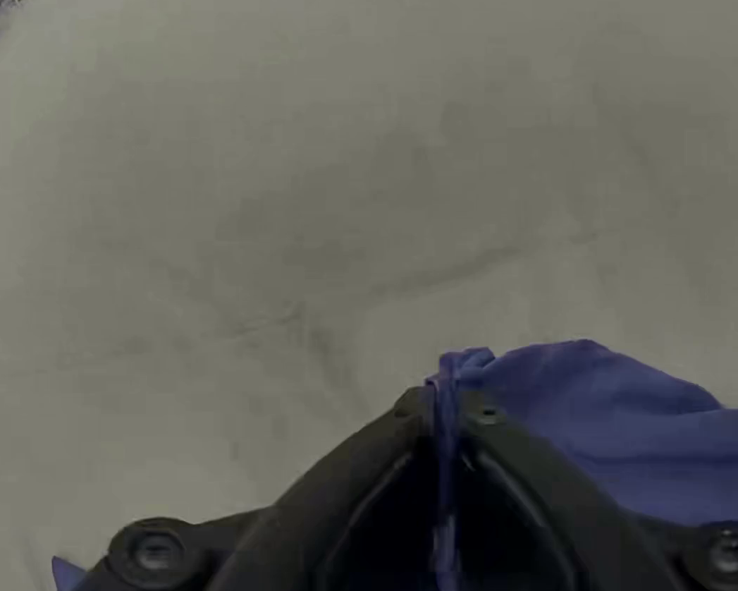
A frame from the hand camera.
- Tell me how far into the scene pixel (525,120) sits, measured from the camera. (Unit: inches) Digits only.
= 8.3
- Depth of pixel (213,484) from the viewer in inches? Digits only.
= 6.8
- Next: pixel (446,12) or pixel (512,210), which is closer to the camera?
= pixel (512,210)
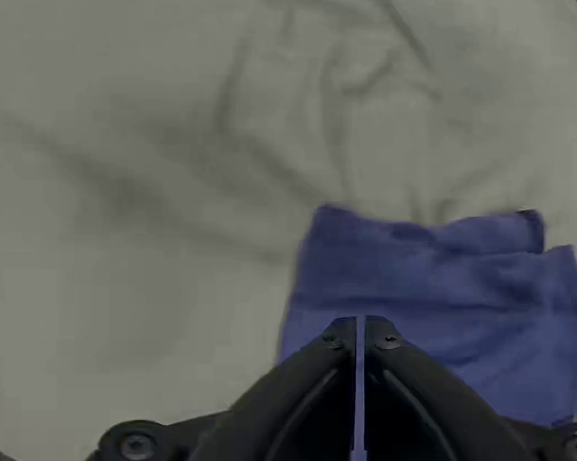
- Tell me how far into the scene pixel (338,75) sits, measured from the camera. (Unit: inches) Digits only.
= 9.2
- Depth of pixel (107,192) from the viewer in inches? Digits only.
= 6.9
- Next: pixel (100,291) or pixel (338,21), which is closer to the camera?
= pixel (100,291)
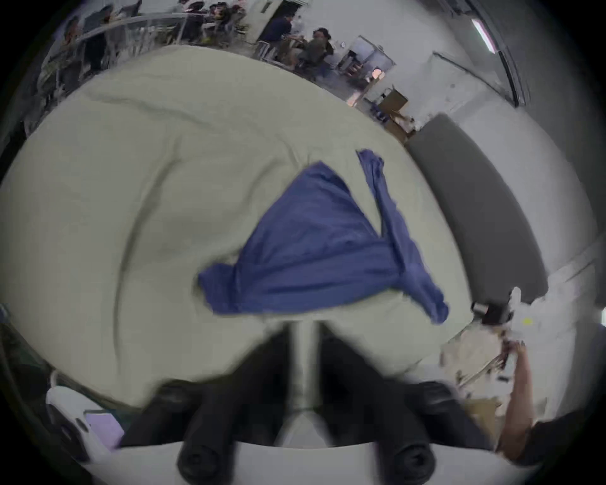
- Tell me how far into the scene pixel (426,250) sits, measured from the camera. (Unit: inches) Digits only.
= 21.1
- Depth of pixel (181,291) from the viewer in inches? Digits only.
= 6.9
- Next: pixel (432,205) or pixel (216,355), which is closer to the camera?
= pixel (216,355)
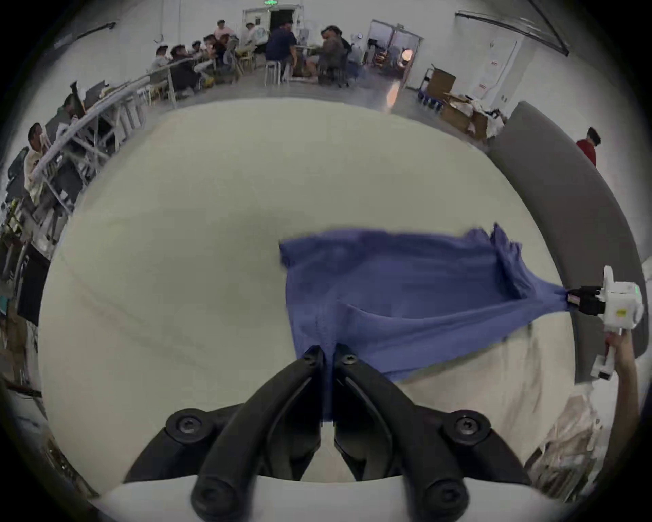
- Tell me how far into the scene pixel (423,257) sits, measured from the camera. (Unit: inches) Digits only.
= 12.8
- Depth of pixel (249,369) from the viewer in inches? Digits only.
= 7.9
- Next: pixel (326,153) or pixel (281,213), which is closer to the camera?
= pixel (281,213)
